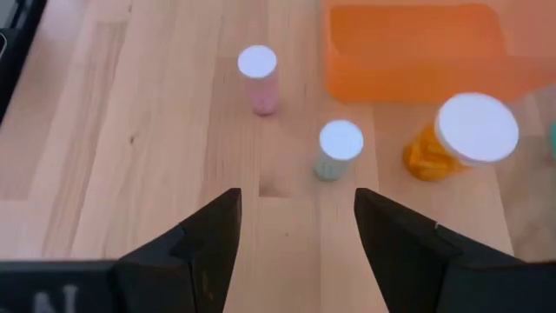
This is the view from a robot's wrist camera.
Which way in the onboard image, up or down, gets the tool pointing at the pink-bodied bottle at pixel (258, 79)?

up

Which way is the pink-bodied bottle at pixel (258, 79), left or right of the gripper jaws?

left

Robot self-check: advance 9 in in gripper direction; still short of the pink-bodied bottle at pixel (258, 79)? (Y/N)

N

